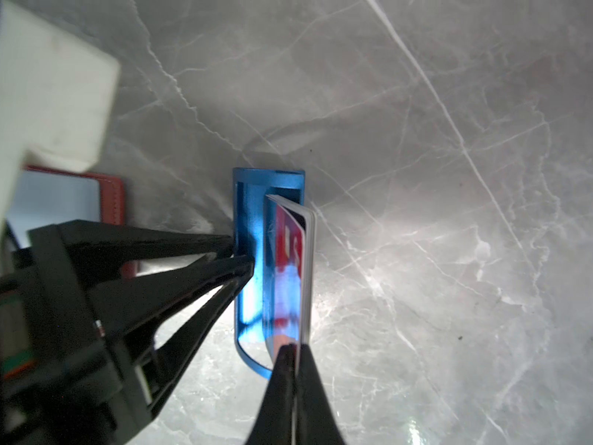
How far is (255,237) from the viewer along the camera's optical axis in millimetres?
155

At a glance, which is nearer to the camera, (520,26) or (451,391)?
(520,26)

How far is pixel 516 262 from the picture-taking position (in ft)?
0.551

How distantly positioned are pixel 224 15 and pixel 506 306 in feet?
0.817

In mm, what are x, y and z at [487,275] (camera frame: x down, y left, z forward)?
(33, -128, 170)

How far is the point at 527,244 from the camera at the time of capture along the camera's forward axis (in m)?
0.165

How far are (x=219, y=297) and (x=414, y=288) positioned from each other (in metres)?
0.127

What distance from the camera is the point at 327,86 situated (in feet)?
0.465

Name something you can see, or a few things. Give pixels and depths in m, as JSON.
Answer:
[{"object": "blue tray", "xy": [248, 300], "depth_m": 0.162}]

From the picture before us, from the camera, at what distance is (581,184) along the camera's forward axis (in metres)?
0.155

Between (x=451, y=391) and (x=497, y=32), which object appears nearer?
(x=497, y=32)

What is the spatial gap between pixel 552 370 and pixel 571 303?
0.169 feet

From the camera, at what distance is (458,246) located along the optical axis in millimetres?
165

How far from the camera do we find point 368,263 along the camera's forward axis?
16.8 cm

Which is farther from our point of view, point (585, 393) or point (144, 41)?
point (585, 393)

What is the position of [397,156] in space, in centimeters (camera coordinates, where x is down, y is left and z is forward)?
(-3.8, -6.1, 15.1)

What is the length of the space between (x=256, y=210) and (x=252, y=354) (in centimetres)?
10.0

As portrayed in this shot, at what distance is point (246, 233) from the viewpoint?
0.508 ft
